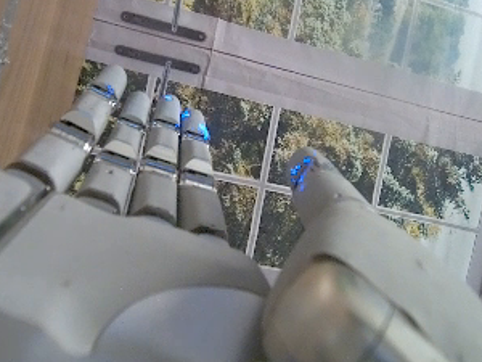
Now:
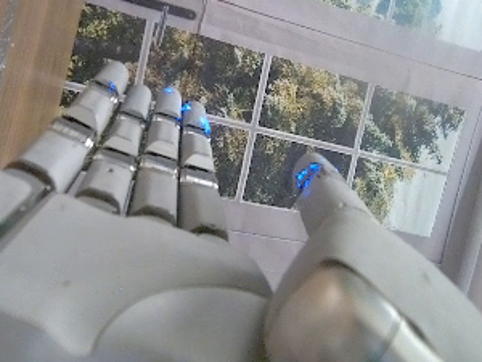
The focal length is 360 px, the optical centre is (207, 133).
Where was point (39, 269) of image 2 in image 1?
on the gripper
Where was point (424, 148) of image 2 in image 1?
[449, 203]
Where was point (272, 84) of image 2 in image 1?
[281, 138]
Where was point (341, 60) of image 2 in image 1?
[354, 110]
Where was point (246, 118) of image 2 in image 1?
[254, 174]
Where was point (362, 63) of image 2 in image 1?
[377, 113]
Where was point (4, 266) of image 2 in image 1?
on the gripper
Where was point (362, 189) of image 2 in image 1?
hidden
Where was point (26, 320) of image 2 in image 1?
on the gripper
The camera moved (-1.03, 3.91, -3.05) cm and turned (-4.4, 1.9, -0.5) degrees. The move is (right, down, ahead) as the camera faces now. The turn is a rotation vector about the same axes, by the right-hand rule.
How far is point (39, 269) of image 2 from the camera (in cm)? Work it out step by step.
Match in image 1: it moves with the camera, so can't triangulate
Depth ≈ 6.0 cm
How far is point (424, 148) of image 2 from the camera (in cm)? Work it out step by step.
Match in image 1: (449, 203)
Lens distortion: small, but non-square pixels can throw off triangulation
Depth ≈ 65.8 cm
